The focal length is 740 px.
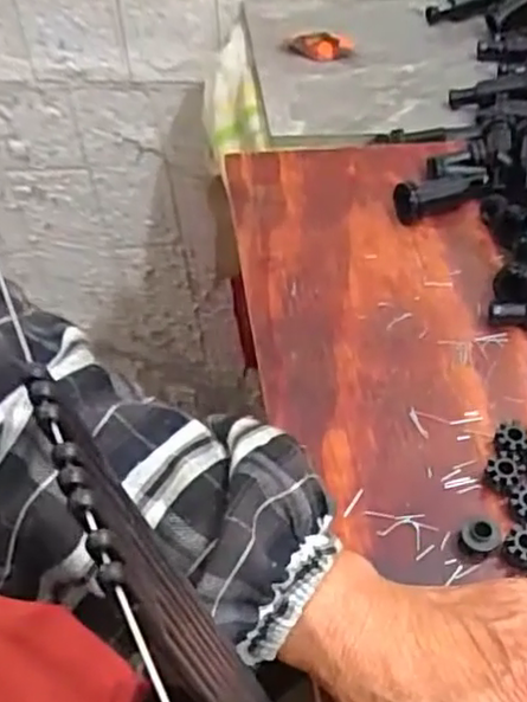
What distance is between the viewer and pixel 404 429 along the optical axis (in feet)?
1.242

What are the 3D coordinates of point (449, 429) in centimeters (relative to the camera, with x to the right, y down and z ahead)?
(9.9, 4.2, 37.7)

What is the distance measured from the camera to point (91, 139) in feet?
2.642

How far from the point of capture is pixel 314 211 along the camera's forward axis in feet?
1.641

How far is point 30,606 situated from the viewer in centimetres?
50.0

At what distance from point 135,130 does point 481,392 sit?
0.520 m

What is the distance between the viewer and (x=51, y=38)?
73.5cm

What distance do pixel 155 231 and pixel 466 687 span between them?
0.724m

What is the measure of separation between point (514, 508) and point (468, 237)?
0.206m

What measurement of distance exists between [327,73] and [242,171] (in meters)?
0.155

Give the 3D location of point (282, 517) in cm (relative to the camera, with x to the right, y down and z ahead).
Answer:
(0.8, 6.2, 26.8)

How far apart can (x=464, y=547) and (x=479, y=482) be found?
1.56 inches

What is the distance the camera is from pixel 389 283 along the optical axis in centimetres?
45.6

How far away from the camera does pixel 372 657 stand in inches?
9.93

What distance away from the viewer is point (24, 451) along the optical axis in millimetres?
271

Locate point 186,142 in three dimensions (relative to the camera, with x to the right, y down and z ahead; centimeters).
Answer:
(-6.5, -19.5, 80.9)

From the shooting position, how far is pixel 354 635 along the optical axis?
25.8cm
